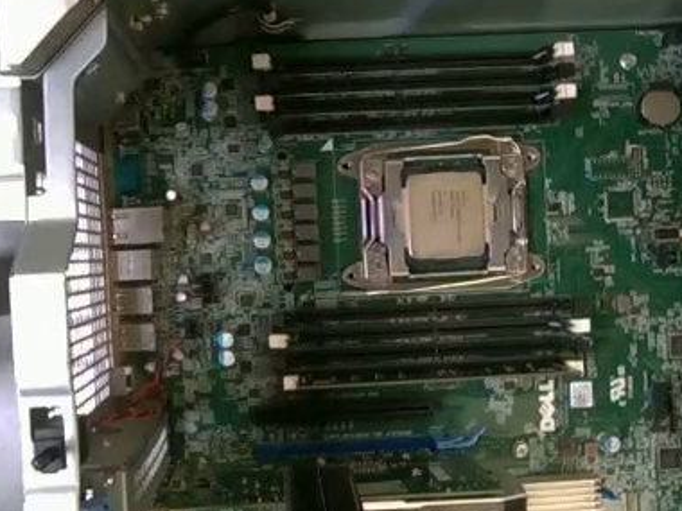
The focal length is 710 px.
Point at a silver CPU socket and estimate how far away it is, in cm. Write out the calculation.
Location: (440, 201)
Opposite edges: (361, 216), (524, 211)
Size in pixels = √((524 − 361)² + (216 − 211)²) = 163 px
Physical size ≈ 8.2 cm
Distance = focal length × physical size / size in pixels = 710 × 8.2 / 163 = 35.7 cm
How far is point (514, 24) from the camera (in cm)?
34.7
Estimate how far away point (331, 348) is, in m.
0.354
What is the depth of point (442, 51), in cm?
35.7
